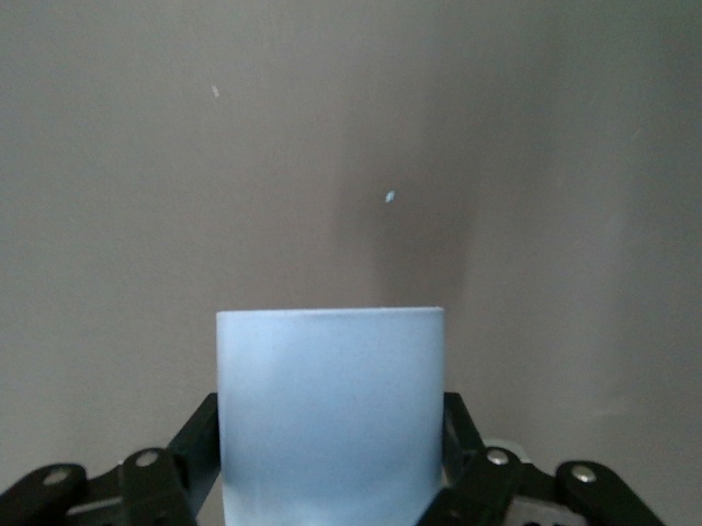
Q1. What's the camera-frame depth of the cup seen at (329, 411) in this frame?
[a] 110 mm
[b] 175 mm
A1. [a] 110 mm

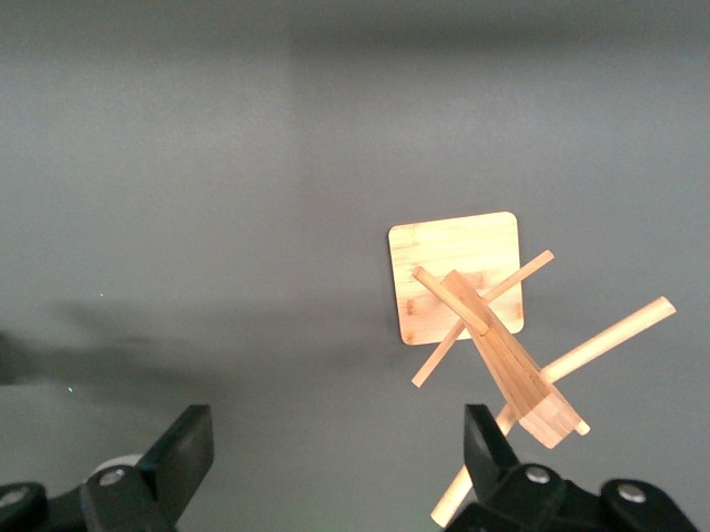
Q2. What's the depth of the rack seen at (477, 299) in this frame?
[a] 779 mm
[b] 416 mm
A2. [b] 416 mm

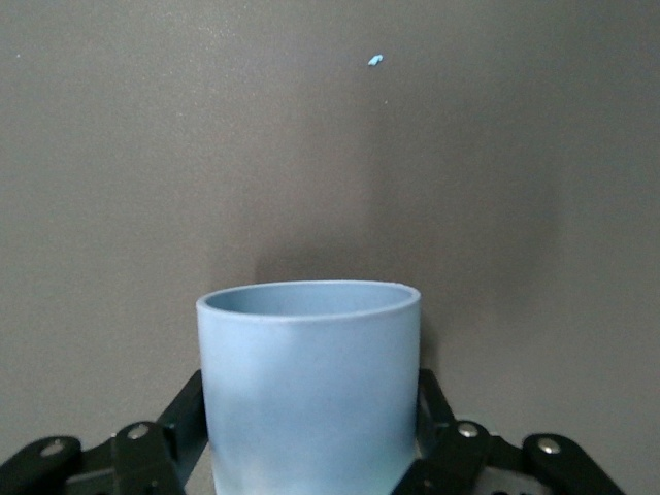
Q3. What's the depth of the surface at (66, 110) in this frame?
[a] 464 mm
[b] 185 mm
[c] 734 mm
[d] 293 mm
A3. [b] 185 mm

